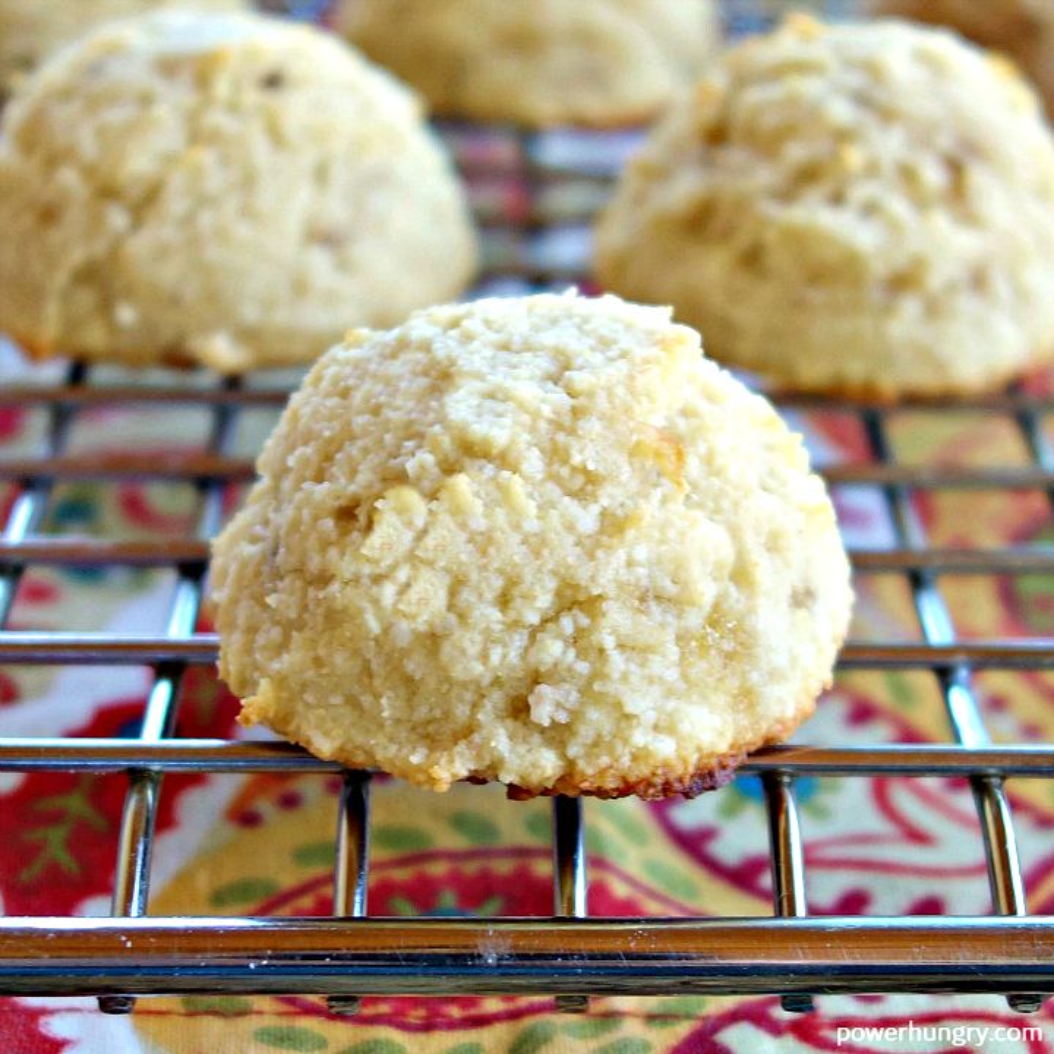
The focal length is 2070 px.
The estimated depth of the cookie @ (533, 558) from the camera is 6 in.
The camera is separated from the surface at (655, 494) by 6 in.
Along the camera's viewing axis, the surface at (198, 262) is 9 in out.
